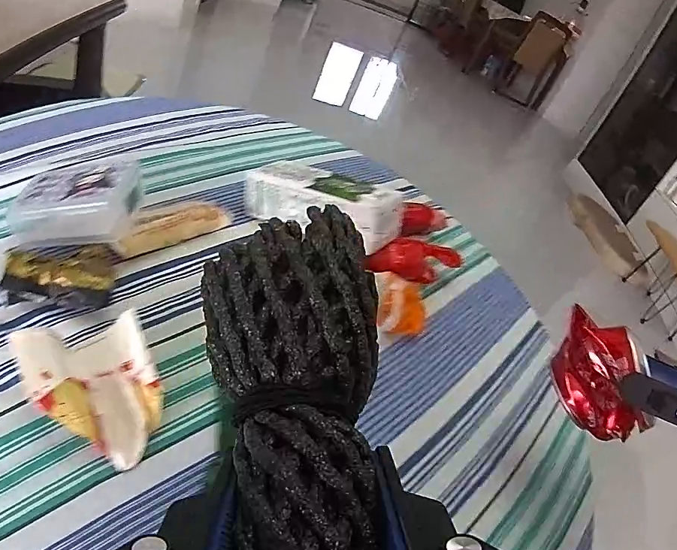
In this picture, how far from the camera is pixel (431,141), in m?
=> 2.06 meters
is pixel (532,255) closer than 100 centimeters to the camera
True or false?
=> false
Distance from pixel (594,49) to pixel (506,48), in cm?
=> 82 centimeters
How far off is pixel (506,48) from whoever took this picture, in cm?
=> 351 centimeters
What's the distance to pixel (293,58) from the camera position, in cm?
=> 232 centimeters
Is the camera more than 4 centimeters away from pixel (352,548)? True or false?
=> true
